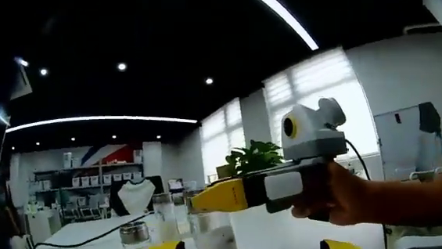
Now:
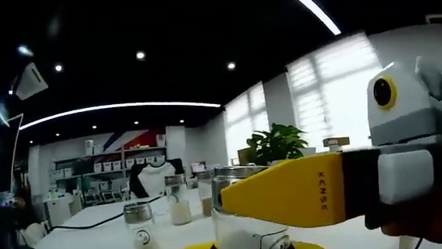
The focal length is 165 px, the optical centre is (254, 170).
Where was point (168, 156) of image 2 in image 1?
[145, 173]
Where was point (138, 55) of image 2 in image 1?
[120, 67]
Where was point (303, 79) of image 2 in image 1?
[280, 94]
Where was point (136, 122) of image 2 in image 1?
[114, 136]
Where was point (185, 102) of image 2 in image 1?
[163, 118]
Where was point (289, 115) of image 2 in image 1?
[265, 130]
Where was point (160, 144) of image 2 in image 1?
[137, 160]
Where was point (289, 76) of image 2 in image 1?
[266, 91]
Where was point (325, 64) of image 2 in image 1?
[302, 79]
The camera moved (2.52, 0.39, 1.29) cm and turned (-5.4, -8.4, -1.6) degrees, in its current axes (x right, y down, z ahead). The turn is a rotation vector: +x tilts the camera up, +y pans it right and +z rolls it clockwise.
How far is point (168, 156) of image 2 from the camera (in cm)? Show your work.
Same point in image 1: (145, 173)
Lens distortion: too large to triangulate
Estimated depth ≈ 463.3 cm
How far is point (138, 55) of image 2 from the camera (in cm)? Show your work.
Same point in image 1: (120, 67)
Lens distortion: too large to triangulate
Estimated depth ≈ 143.2 cm
